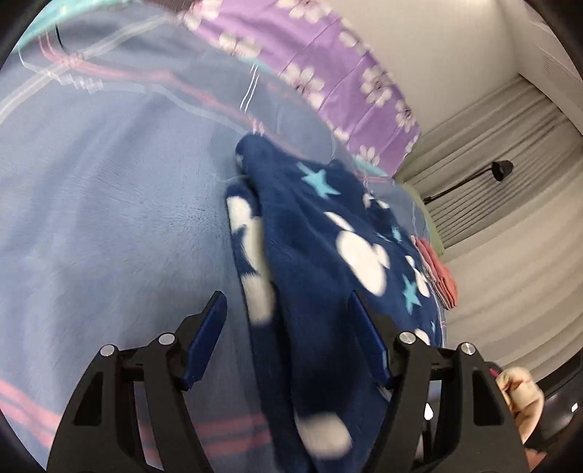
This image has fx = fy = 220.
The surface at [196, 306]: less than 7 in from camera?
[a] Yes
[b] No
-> a
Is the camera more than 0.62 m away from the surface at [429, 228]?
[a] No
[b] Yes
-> b
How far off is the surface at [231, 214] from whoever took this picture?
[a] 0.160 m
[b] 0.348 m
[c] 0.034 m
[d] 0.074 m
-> a
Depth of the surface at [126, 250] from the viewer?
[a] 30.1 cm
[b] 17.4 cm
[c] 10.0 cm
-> c
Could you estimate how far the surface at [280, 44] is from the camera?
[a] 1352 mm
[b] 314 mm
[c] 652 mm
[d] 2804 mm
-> c
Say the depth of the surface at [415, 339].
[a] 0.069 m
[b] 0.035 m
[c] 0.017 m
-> a
